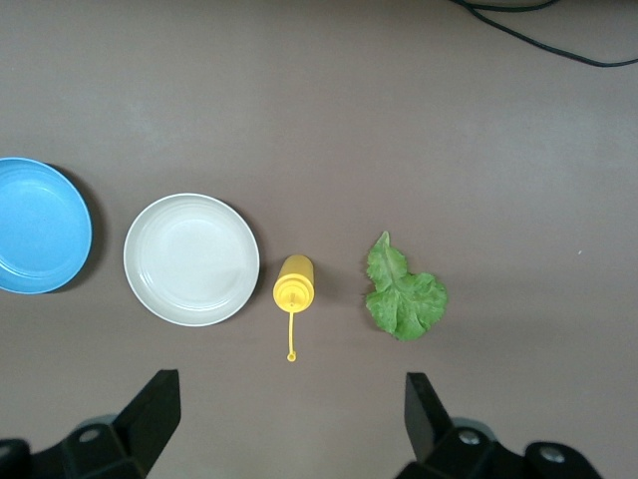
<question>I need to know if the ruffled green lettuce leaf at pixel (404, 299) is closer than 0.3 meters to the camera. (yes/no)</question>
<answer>No</answer>
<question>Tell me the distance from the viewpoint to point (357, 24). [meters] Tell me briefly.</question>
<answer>0.537 meters or so.</answer>
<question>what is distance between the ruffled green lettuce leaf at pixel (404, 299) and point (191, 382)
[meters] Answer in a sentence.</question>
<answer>That's roughly 0.363 meters.</answer>
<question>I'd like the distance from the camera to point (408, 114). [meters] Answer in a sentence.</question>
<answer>The depth is 0.557 meters.</answer>
